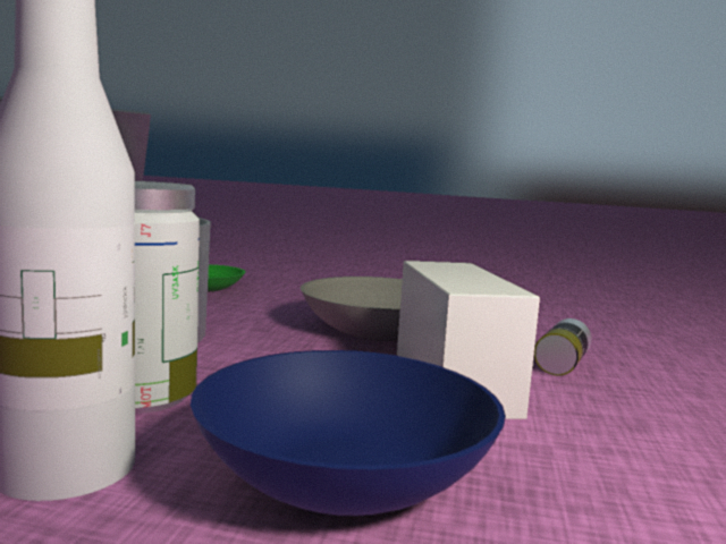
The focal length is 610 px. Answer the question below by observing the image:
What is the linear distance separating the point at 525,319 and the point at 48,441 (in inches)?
10.05

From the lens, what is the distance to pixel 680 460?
329mm

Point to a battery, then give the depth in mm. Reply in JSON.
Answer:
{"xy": [563, 347], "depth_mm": 455}

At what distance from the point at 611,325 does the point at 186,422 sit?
0.467 meters

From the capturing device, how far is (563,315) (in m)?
0.673

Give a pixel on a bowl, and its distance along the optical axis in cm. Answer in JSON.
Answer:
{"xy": [357, 295], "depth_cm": 61.4}

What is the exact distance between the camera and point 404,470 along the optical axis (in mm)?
218

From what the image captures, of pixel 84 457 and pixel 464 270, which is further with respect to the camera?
pixel 464 270

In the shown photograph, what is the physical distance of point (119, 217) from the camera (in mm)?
257

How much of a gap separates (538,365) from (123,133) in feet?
2.023

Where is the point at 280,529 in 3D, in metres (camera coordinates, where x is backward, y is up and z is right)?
(-0.245, -0.104, -0.033)

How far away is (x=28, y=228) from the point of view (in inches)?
9.31

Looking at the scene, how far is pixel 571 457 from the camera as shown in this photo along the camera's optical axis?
32.5cm

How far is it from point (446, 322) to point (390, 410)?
61 millimetres

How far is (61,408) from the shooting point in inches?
9.88

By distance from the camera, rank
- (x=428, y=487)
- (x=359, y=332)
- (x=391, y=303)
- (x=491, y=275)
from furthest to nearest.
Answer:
(x=391, y=303) > (x=359, y=332) > (x=491, y=275) > (x=428, y=487)

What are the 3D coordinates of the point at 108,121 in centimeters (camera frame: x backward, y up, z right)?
(-25.6, 6.3, -10.7)

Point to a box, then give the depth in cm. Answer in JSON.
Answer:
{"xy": [471, 328], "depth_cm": 35.7}

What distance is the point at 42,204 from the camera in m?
0.236
